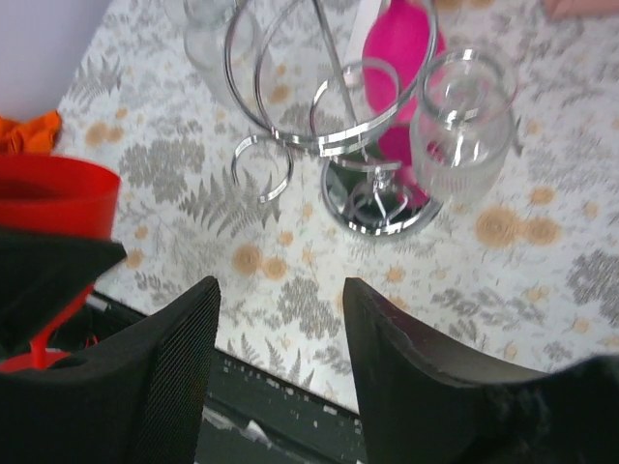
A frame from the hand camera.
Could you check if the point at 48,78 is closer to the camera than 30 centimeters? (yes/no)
no
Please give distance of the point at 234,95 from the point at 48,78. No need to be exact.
Roughly 64 centimeters in a straight line.
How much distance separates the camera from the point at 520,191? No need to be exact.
The depth is 46 centimeters.
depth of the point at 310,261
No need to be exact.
The camera is 50 centimeters from the point at 310,261.
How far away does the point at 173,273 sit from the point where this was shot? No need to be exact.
About 55 centimeters from the camera.
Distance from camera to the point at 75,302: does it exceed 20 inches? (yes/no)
no
